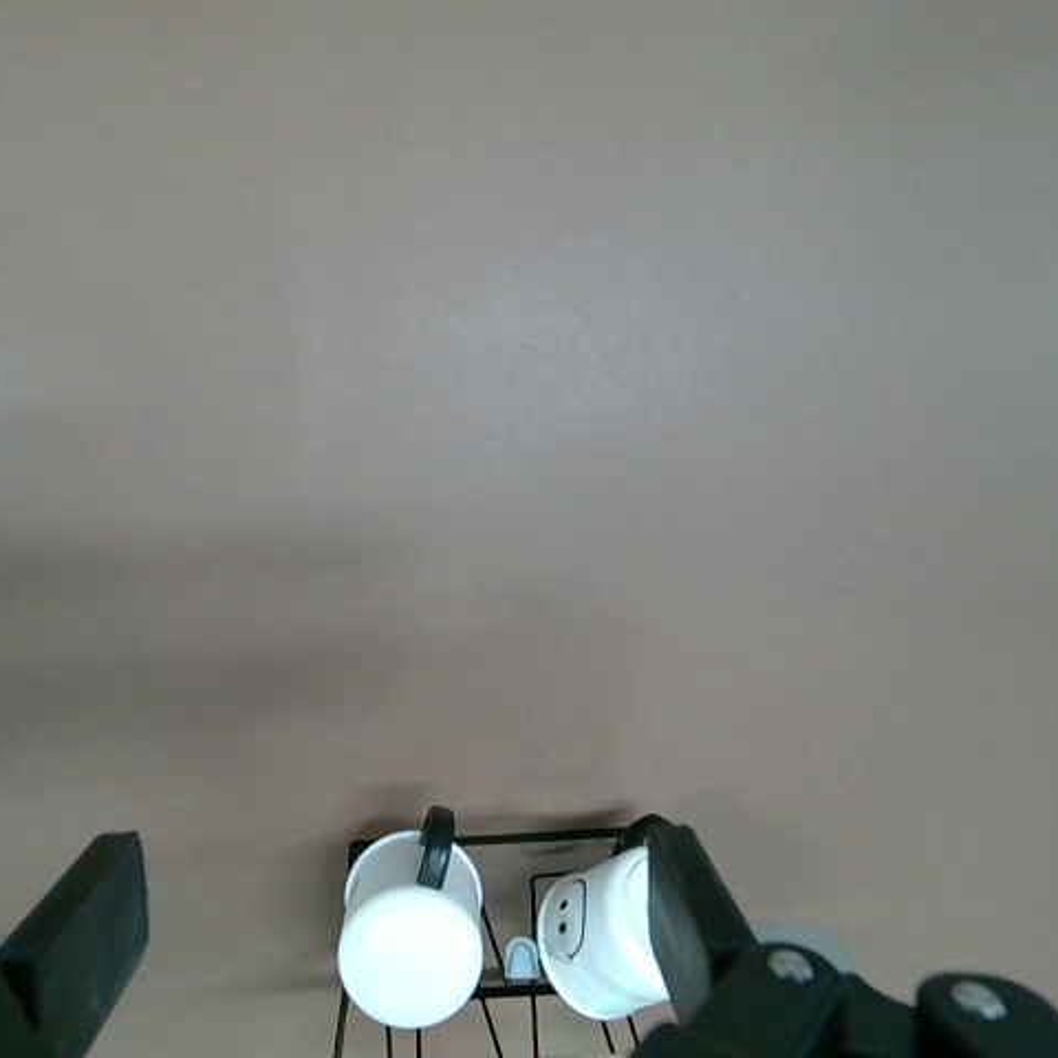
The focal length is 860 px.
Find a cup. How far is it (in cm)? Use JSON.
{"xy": [413, 946], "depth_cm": 50.2}
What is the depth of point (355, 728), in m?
0.64
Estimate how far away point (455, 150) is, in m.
0.59
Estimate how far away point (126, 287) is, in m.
0.59
